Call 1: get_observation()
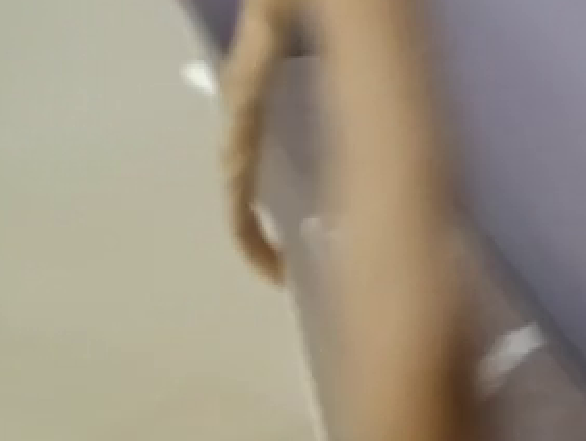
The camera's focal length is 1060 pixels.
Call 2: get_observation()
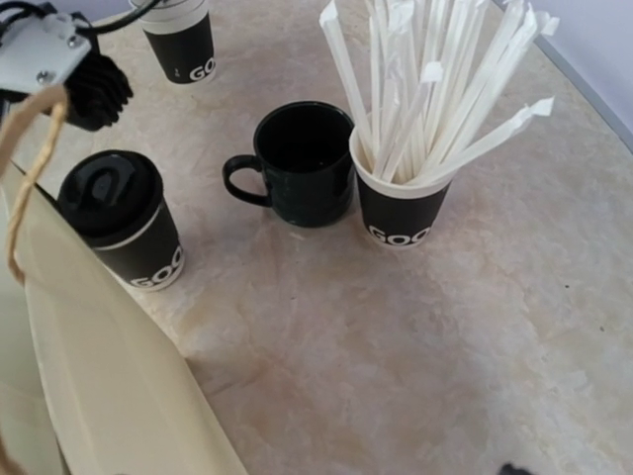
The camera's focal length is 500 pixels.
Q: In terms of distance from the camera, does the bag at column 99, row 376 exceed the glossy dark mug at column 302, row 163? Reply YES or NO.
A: NO
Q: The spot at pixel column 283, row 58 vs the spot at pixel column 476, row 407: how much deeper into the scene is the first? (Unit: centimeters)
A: Looks like 24.7 centimeters.
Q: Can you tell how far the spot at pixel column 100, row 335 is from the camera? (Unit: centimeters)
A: About 18.6 centimeters from the camera.
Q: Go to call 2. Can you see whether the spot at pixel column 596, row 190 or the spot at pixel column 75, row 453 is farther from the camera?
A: The spot at pixel column 596, row 190, I'd say.
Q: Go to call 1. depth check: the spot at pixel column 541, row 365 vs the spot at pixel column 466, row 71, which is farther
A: Looks like the spot at pixel column 466, row 71.
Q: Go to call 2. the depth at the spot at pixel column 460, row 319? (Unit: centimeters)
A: Maybe 41.7 centimeters.
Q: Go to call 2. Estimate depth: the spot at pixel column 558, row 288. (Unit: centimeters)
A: The camera is 42.4 centimeters from the spot at pixel column 558, row 288.
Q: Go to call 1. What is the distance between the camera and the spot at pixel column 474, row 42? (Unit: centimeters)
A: It's roughly 91.5 centimeters from the lens.
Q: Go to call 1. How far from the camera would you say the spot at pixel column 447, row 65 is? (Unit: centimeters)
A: Roughly 96.3 centimeters from the viewpoint.
